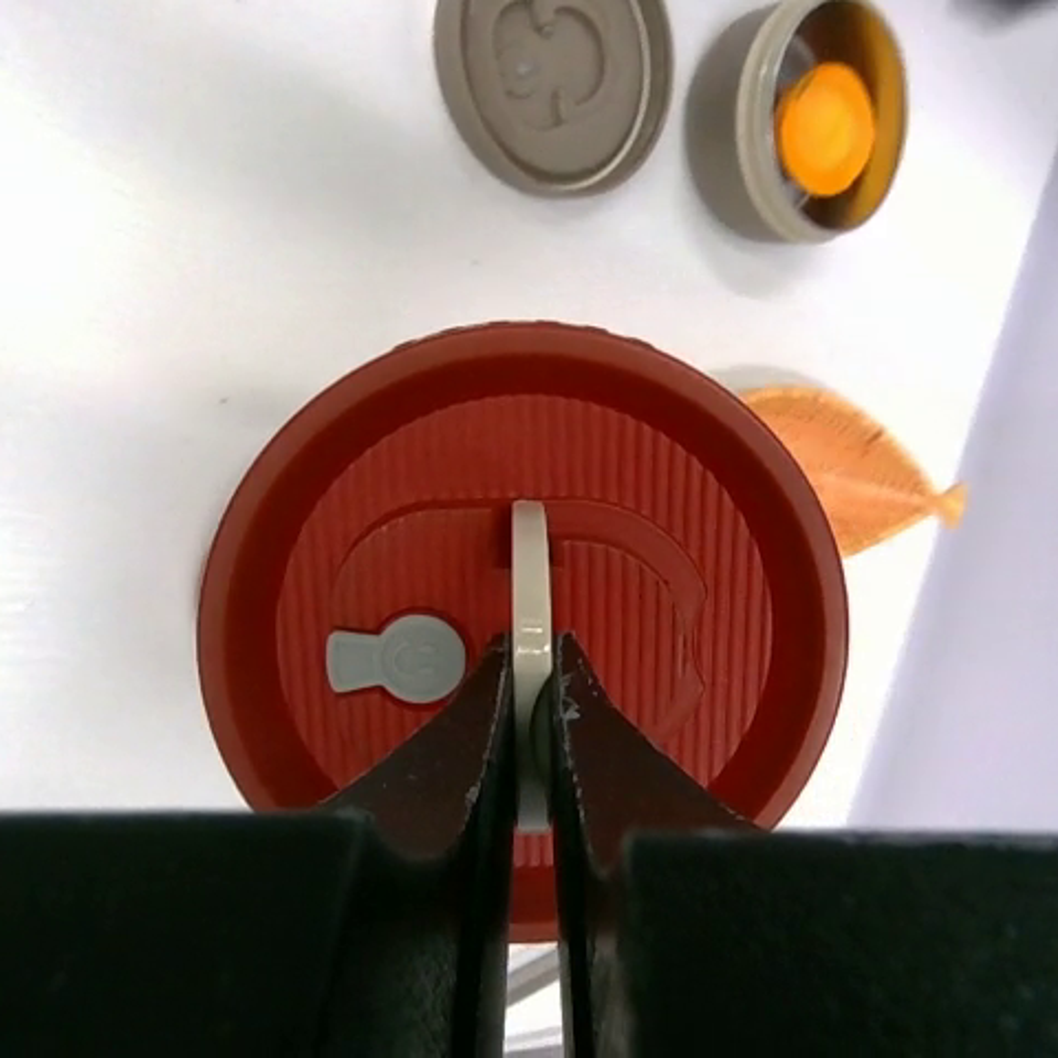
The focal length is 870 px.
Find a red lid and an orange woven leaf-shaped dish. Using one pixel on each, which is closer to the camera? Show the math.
Red lid: pixel (697, 571), depth ≈ 15.3 cm
Orange woven leaf-shaped dish: pixel (873, 490), depth ≈ 55.2 cm
Compare the depths: 15.3 < 55.2
Closer to the camera: red lid
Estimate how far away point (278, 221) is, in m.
0.332
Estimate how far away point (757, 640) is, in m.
0.157
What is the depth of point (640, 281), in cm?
44.1
